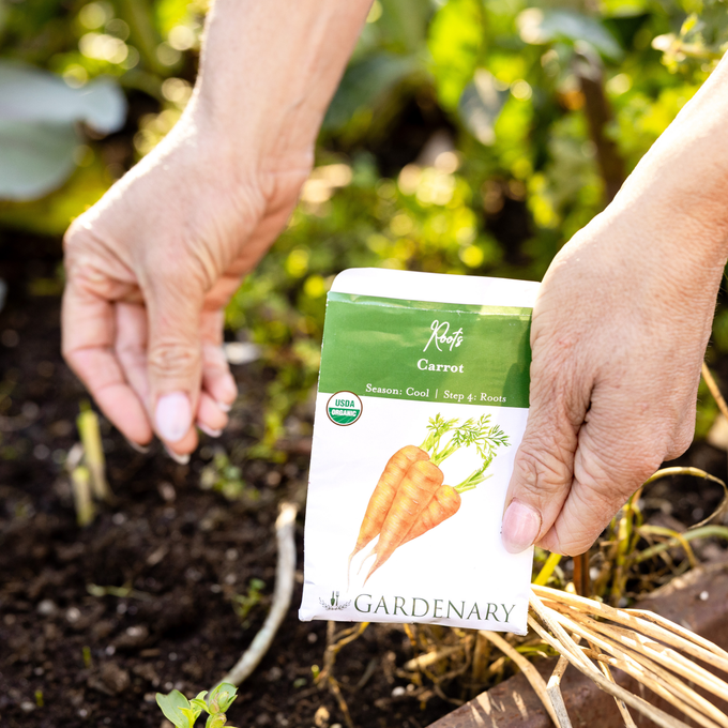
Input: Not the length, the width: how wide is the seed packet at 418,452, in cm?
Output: The seed packet at 418,452: about 6.9 centimeters.
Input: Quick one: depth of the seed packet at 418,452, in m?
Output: Maybe 0.348 meters.
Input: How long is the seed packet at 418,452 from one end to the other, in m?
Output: My estimate is 0.119 meters.
